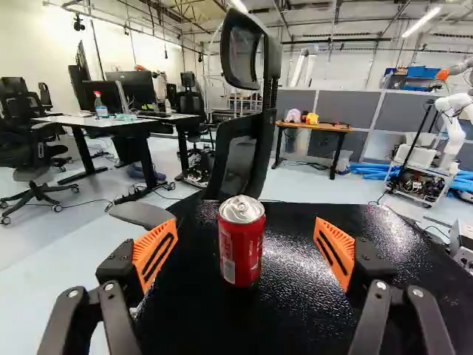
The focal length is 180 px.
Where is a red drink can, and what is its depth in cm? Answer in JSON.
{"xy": [242, 242], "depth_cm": 19.2}
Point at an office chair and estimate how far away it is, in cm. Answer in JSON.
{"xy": [240, 160], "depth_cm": 52.3}
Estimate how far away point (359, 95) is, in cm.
240.8
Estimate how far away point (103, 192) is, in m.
2.016
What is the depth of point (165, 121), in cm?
172.1
